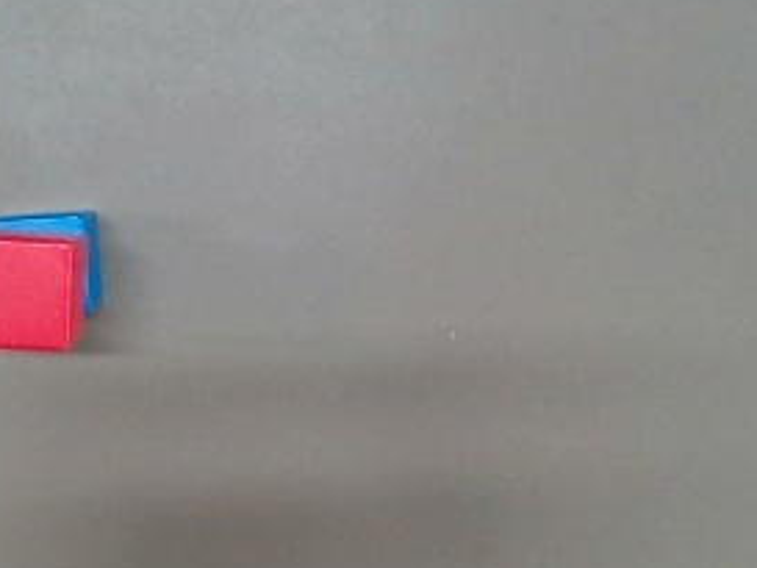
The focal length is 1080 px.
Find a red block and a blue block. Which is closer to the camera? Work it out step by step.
Red block: at (20, 284), depth ≈ 45.6 cm
Blue block: at (31, 223), depth ≈ 50.5 cm
Compare the depths: 45.6 < 50.5
Closer to the camera: red block
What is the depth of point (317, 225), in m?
0.553
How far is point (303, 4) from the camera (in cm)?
53.7
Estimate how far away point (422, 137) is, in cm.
54.7
